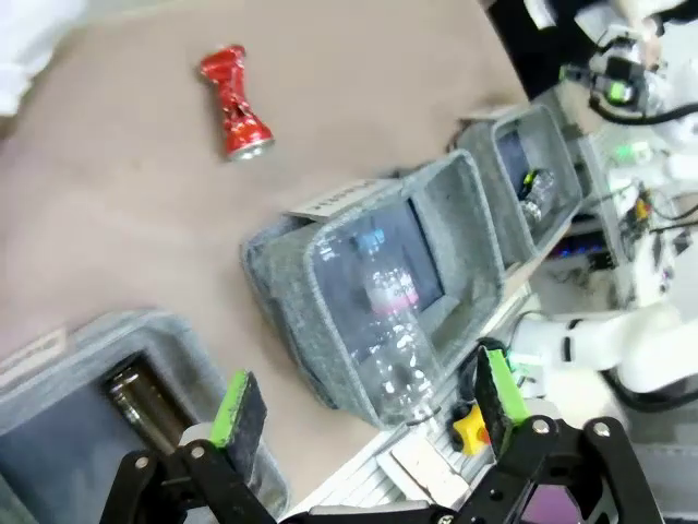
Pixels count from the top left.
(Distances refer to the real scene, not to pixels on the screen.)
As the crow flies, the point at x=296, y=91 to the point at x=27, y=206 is 334 mm.
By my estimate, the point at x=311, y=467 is 422 mm from the camera.
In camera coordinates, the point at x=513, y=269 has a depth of 608 mm.
